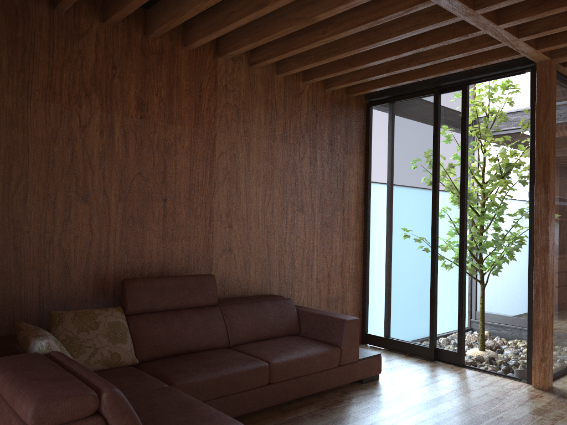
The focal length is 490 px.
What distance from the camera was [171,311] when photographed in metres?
3.00

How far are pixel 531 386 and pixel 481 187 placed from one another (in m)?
2.05

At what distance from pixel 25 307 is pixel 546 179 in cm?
340

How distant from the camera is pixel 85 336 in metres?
2.55

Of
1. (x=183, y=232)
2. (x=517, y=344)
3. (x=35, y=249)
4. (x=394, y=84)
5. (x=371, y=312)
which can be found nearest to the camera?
(x=35, y=249)

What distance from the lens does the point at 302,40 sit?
10.8ft

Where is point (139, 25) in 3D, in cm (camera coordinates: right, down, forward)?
(-97, -121, 314)

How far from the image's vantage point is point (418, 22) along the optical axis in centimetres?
295

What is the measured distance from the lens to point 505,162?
15.0 feet

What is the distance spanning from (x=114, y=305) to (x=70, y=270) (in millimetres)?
352

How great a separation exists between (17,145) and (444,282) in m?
3.23

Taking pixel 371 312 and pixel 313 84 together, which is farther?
pixel 371 312

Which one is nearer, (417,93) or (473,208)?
(417,93)

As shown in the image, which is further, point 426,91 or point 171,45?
point 426,91

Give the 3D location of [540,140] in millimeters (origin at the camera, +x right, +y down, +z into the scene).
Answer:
(1751, -525, 3459)

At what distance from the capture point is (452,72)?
3.74 meters

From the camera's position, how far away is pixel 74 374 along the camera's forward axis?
177 centimetres

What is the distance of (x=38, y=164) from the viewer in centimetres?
274

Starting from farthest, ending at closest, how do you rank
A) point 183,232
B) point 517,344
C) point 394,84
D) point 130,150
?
point 517,344 > point 394,84 > point 183,232 > point 130,150

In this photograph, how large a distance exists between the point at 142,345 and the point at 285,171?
1.81 m

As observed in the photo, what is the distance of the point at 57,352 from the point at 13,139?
1284 millimetres

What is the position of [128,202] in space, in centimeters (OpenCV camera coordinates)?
(-103, -8, 308)

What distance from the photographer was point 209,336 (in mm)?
3049
